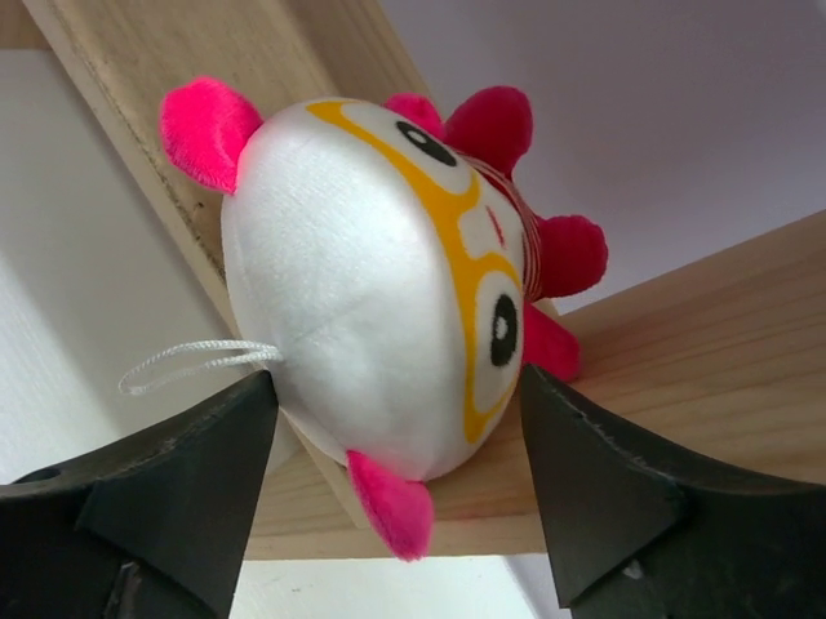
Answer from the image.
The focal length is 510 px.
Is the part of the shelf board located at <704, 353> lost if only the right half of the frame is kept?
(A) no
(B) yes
(A) no
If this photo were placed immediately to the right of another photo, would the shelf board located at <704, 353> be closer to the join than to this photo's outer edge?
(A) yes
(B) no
(B) no
